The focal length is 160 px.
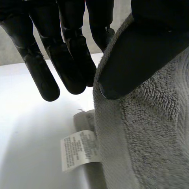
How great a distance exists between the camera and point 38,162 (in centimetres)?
17.1

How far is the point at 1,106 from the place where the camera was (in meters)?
0.297

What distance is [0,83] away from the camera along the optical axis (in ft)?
1.351

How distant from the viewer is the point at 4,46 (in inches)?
21.97

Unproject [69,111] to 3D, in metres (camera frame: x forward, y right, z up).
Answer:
(0.257, -0.042, -0.029)

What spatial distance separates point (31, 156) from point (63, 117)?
0.080 meters

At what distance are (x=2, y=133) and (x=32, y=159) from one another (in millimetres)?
79

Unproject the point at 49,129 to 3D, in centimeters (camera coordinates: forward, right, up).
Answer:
(22.0, -6.4, -5.0)

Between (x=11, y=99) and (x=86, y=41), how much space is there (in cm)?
40.3

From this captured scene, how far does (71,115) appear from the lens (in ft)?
0.810

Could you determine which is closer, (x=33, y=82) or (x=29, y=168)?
(x=29, y=168)

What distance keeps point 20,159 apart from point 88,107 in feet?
0.417

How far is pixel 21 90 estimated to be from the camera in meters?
0.357

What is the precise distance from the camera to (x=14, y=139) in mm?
205

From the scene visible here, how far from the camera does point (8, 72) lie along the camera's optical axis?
491 millimetres

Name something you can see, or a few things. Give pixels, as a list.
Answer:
- white label (78, 149)

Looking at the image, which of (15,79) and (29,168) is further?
(15,79)
